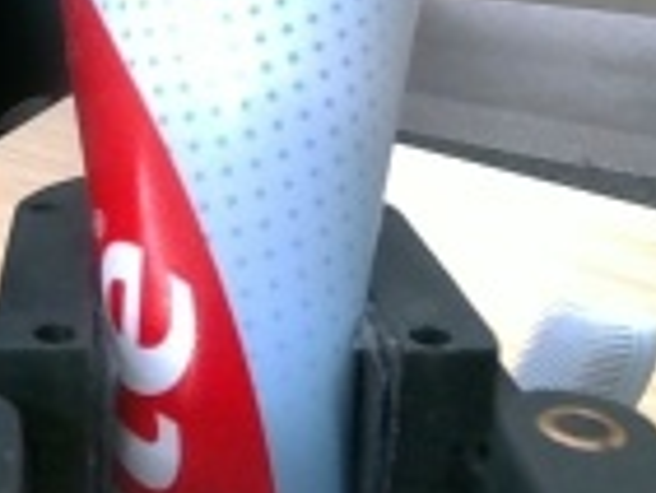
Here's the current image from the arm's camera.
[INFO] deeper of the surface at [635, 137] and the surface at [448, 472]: surface at [635, 137]
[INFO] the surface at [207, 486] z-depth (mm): 82
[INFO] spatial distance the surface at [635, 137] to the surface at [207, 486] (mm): 1544
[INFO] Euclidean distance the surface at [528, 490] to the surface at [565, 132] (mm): 1579
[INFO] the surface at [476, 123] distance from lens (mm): 1686
